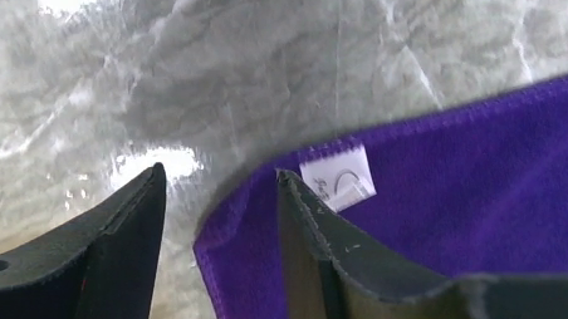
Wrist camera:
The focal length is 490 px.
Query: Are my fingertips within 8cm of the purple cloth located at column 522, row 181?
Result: no
